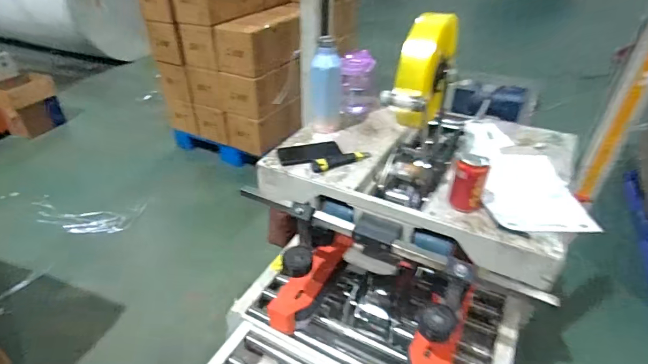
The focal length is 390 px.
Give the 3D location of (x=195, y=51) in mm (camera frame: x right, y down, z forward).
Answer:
(-778, -788, 2368)

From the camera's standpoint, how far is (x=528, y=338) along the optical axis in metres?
1.624

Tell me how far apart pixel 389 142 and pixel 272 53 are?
4.300 feet

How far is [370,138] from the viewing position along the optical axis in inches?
43.08

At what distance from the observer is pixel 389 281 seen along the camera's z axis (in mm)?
1145

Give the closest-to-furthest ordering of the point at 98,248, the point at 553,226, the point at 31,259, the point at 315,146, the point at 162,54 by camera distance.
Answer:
1. the point at 553,226
2. the point at 315,146
3. the point at 31,259
4. the point at 98,248
5. the point at 162,54

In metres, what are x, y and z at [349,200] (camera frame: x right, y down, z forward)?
(0.057, 0.042, 0.896)

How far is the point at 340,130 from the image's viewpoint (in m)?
1.116

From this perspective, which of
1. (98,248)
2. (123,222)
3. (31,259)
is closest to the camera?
(31,259)

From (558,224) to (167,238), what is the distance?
203.0cm

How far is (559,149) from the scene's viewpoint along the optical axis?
3.354 ft

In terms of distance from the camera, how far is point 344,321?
1109 mm

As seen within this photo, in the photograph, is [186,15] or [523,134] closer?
[523,134]

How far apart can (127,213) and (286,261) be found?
1.734m

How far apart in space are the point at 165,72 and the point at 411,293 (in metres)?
2.155

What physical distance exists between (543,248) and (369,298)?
50.8 centimetres

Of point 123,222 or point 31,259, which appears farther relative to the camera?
point 123,222

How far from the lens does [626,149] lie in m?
2.141

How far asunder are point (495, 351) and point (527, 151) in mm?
523

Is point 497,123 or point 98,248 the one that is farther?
point 98,248

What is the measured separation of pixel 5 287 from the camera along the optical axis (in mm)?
1656

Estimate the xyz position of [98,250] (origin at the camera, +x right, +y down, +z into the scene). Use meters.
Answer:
(-1.188, 0.360, 1.976)

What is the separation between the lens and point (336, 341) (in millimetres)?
1036
